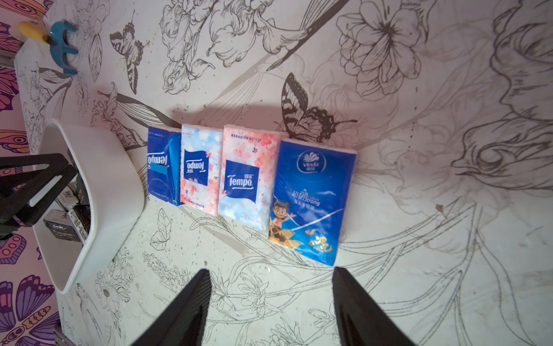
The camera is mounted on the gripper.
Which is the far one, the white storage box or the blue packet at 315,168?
The white storage box.
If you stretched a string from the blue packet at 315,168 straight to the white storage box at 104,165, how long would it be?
26 centimetres.
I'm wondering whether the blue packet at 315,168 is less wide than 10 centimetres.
Yes.
